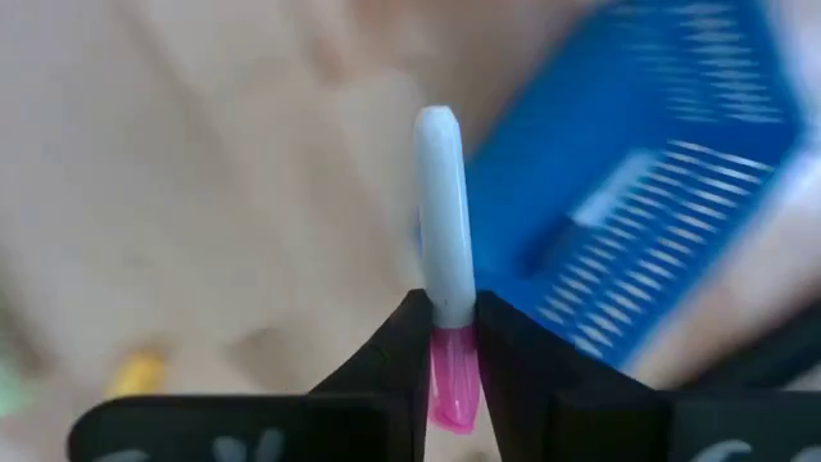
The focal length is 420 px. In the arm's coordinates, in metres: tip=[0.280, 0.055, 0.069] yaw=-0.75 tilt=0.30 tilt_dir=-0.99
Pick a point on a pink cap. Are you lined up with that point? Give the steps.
Pink cap: at (454, 375)
Spot straight below the gripper: (381, 199)
Error right in the image: about -0.005 m, ignoring height (the point only appears right of the landing spot because of the viewpoint)
Error up in the image: about -0.010 m
Image right, in the arm's axes = (cos(yaw), sin(yaw)) = (cos(-0.75), sin(-0.75)) = (0.732, -0.682)
Image up, in the arm's axes = (-sin(yaw), cos(yaw)) = (0.682, 0.732)
Move = error right * image right + error up * image up = -0.005 * (0.732, -0.682) + (-0.010) * (0.682, 0.732) = (-0.010, -0.004) m
New position = tip + move = (0.280, 0.055) + (-0.010, -0.004) = (0.270, 0.051) m
Length of the move = sqrt((-0.010)^2 + (-0.004)^2) = 0.011 m
Lined up (within 0.02 m)? 0.011 < 0.02, so yes
